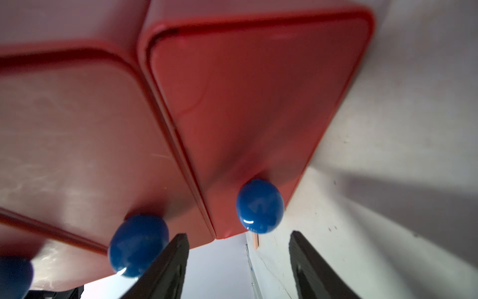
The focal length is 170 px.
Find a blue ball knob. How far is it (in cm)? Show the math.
Pixel: (259, 203)
Opposite edges: (237, 198), (283, 214)
Size in the image = sqrt((283 - 237)^2 + (214 - 198)^2) = 49 px
True size: about 2.9 cm
Distance from the camera = focal length * true size / size in the image = 170 * 2.9 / 49 = 10.1 cm
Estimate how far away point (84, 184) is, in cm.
6.8
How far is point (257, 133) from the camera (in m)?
0.074
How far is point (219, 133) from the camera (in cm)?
6.7
